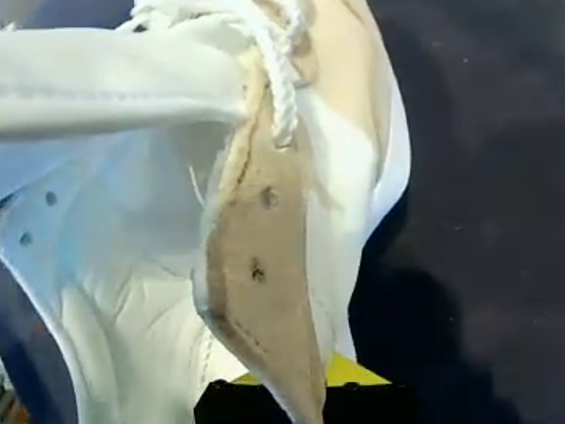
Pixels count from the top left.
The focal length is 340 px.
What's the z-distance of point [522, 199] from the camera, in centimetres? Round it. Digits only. 18
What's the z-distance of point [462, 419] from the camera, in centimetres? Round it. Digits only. 16
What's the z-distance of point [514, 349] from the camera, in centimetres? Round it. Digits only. 17
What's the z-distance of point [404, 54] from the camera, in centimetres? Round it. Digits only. 23
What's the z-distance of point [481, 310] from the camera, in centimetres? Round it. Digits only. 18
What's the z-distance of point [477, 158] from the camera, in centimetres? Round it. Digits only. 20
